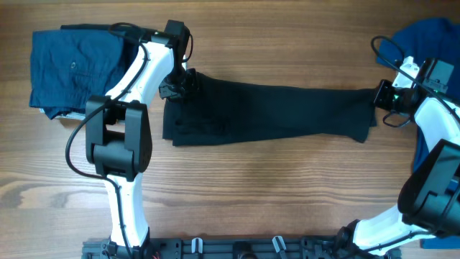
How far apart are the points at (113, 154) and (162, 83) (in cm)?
34.7
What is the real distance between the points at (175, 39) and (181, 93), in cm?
18.8
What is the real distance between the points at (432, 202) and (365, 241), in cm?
21.5
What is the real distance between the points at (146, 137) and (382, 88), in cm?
57.8
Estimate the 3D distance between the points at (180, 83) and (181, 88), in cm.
2.5
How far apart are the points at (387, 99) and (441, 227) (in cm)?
39.4
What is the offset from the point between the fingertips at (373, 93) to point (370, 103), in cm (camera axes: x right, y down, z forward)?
-4.3, 3.4, -8.1
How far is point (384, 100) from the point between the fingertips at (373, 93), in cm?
10.3
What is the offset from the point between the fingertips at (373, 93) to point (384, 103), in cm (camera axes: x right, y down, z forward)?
-1.5, 3.3, -9.6
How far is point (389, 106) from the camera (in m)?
0.795
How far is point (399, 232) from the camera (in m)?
0.546
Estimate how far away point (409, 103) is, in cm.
65.4
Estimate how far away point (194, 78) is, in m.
0.834
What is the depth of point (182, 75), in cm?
78.2
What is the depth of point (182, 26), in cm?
75.2
